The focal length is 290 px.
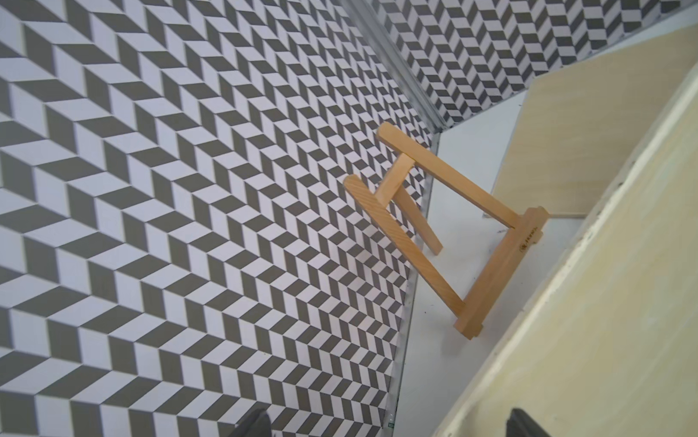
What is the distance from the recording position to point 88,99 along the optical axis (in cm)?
29.0

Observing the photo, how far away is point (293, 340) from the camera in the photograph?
0.378 metres

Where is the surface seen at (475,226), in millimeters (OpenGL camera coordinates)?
(217, -14, -480)

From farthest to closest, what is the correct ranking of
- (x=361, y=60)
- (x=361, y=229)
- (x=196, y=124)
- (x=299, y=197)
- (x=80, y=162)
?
(x=361, y=60) → (x=361, y=229) → (x=299, y=197) → (x=196, y=124) → (x=80, y=162)

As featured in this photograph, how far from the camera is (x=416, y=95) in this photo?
71.2 cm

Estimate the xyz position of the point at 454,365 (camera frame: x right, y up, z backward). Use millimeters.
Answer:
(150, -196, -389)

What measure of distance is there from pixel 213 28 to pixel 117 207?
0.240 m

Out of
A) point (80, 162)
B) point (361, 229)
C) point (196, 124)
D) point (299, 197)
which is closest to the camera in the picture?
point (80, 162)

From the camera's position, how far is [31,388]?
0.226 meters

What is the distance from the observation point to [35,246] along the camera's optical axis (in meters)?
0.244

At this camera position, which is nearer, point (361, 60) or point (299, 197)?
point (299, 197)

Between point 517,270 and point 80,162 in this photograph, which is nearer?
point 80,162

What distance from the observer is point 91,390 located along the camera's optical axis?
0.246 meters

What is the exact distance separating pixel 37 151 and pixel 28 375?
16.6cm

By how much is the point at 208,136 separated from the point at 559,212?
0.459 metres

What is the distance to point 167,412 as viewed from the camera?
275 millimetres

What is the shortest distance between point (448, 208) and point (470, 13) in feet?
1.136

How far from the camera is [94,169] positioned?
281 millimetres

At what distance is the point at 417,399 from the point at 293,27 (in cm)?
56.4

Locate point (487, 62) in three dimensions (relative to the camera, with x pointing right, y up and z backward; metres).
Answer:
(0.290, 0.300, -0.610)

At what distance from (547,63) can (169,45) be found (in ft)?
2.087

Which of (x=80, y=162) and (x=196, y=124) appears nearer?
(x=80, y=162)

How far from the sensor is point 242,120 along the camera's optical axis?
389 mm
